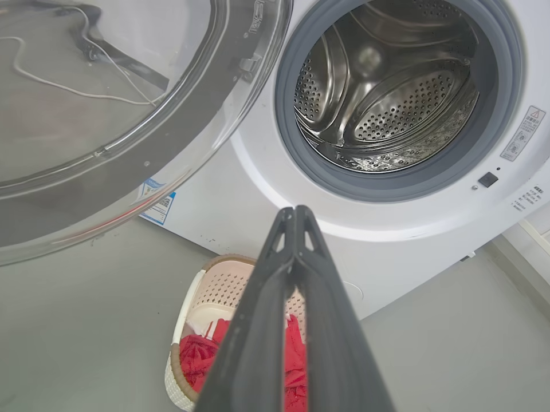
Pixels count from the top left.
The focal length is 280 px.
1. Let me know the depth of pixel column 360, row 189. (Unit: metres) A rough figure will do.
0.49 m
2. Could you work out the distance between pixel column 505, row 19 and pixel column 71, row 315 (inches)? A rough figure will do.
30 in
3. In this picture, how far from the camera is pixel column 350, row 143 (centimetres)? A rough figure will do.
84 cm
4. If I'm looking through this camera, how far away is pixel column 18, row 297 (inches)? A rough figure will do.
18 in
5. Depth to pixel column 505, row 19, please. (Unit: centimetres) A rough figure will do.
29 cm
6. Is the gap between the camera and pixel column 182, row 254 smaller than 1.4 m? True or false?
true
